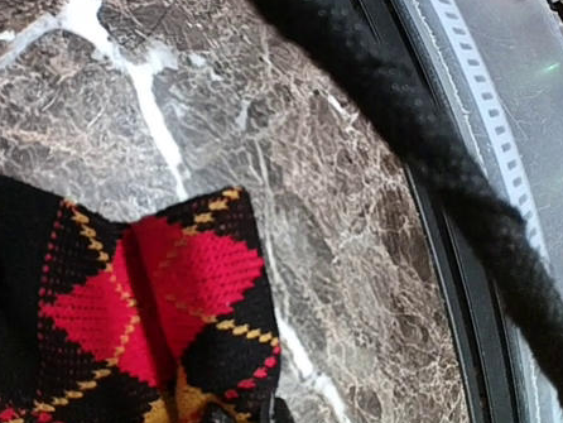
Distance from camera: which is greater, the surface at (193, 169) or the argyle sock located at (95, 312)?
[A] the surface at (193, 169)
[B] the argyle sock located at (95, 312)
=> [A]
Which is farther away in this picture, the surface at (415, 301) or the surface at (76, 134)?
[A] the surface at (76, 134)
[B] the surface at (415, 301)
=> [B]
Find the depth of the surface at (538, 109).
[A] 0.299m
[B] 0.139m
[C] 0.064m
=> [A]
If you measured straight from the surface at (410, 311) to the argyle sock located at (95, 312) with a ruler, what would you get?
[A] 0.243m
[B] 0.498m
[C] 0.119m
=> [C]
